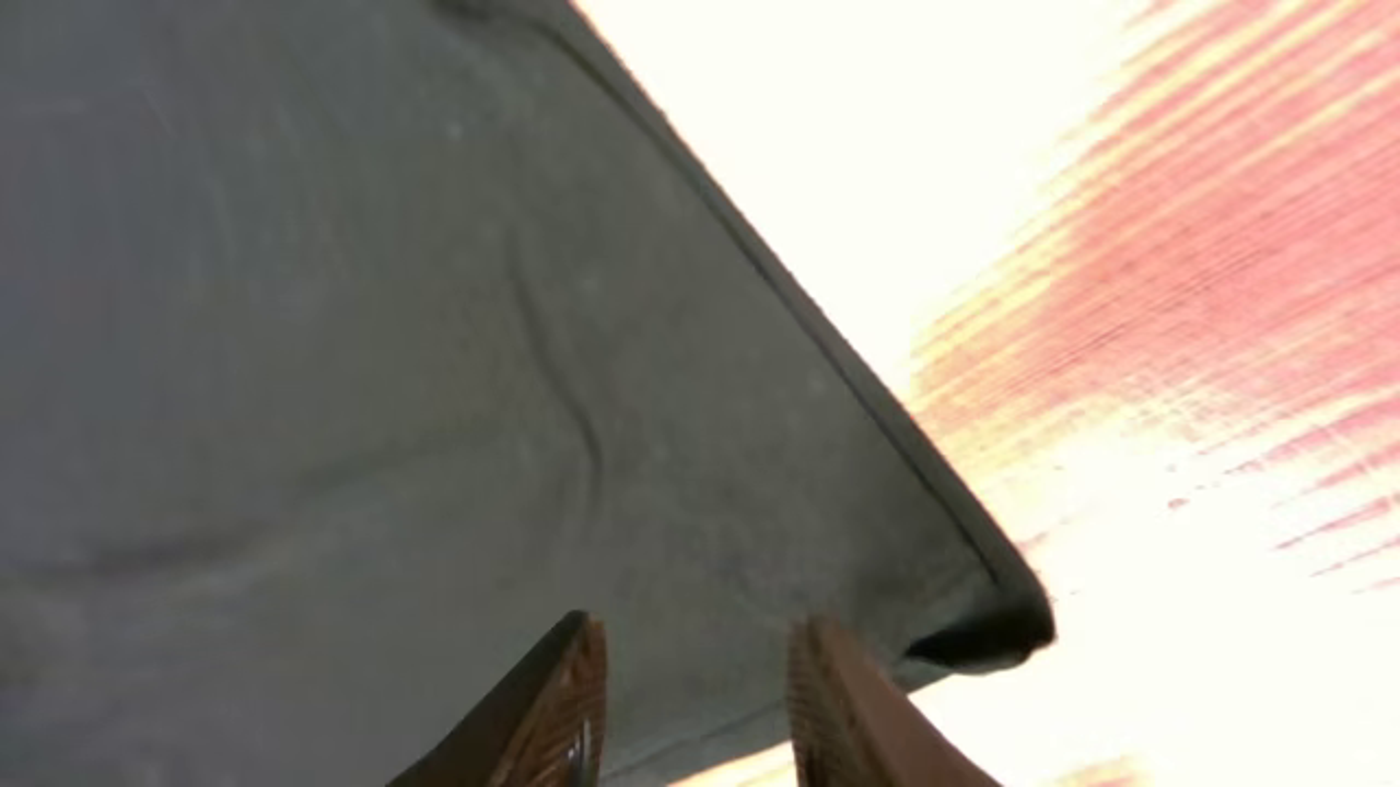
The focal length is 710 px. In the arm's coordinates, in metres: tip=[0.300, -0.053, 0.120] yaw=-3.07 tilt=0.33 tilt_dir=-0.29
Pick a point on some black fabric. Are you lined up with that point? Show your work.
Black fabric: at (434, 392)
Going straight down, the gripper lands at: (829, 381)
Error right in the image: about -0.145 m
Error up in the image: about -0.020 m
Image right, in the arm's axes = (cos(yaw), sin(yaw)) = (cos(-3.07), sin(-3.07)) = (-0.997, -0.072)
Image up, in the arm's axes = (-sin(yaw), cos(yaw)) = (0.072, -0.997)
Move = error right * image right + error up * image up = -0.145 * (-0.997, -0.072) + (-0.020) * (0.072, -0.997) = (0.143, 0.030) m
New position = tip + move = (0.300, -0.053) + (0.143, 0.030) = (0.443, -0.023) m
Length of the move = sqrt(0.143^2 + 0.030^2) = 0.146 m
Lined up (within 0.02 m)? 0.146 >= 0.02, so no
